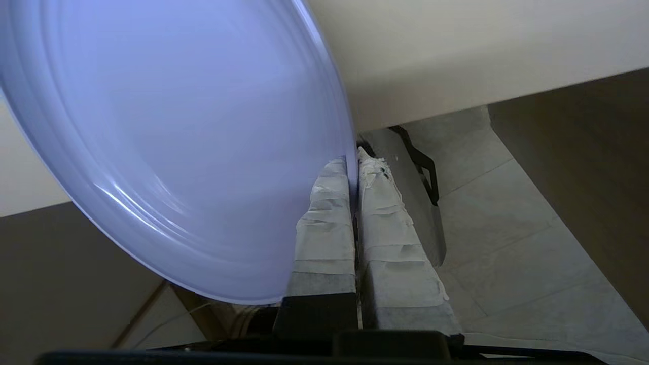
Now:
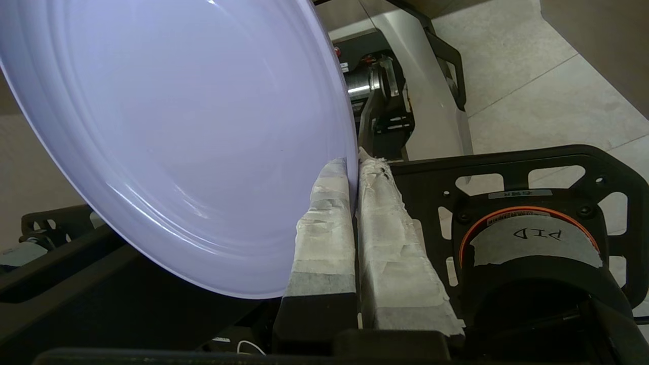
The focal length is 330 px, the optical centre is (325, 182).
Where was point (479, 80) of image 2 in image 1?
[443, 171]
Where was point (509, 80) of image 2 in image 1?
[467, 172]
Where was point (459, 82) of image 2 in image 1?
[433, 184]
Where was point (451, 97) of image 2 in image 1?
[427, 196]
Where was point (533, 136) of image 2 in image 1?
[488, 216]
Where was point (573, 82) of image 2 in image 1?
[518, 175]
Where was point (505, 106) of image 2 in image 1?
[464, 192]
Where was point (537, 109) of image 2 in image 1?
[490, 195]
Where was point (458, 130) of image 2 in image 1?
[432, 222]
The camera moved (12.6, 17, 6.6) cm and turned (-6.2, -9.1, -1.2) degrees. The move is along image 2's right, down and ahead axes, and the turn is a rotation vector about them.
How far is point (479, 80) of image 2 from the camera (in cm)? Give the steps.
Match in image 1: (443, 171)
Lens distortion: small
With the camera's turn undone = (443, 171) rotated by (6.2, 9.1, 1.2) degrees = (508, 136)
Disparity in y = 136 - 80 = 56 px
Pixels from centre = 136 - 182 = -46 px
Depth = (focal length * move down - pixels from centre * move ahead) / disparity = (330 * 17 - (-46) * 6.6) / 56 = (5610 - (-303.6)) / 56 = 5913.6 / 56 = 105.6 cm
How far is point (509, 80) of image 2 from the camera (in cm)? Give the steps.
Match in image 1: (467, 172)
Lens distortion: small
With the camera's turn undone = (467, 172) rotated by (6.2, 9.1, 1.2) degrees = (537, 137)
Disparity in y = 137 - 80 = 57 px
Pixels from centre = 137 - 182 = -45 px
Depth = (focal length * move down - pixels from centre * move ahead) / disparity = (330 * 17 - (-45) * 6.6) / 57 = (5610 - (-297)) / 57 = 5907 / 57 = 103.6 cm
